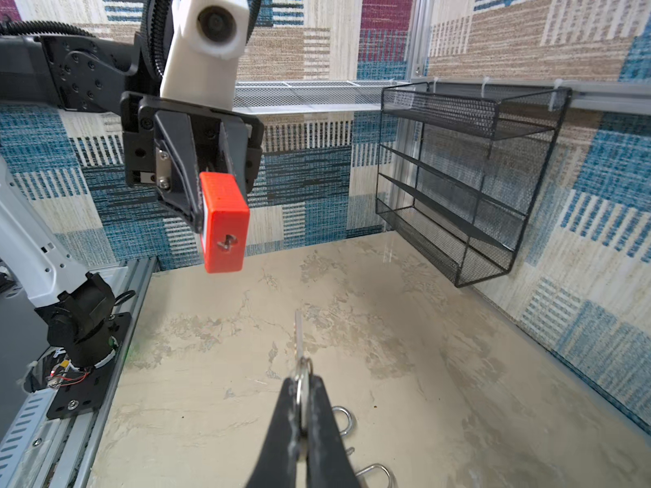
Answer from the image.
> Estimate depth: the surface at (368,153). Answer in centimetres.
81.8
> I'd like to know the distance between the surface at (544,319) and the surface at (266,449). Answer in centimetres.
63.9
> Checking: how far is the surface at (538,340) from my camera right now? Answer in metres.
0.557
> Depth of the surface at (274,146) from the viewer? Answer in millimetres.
713
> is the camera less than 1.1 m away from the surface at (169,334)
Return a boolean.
true
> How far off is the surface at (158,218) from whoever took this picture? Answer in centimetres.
69.1
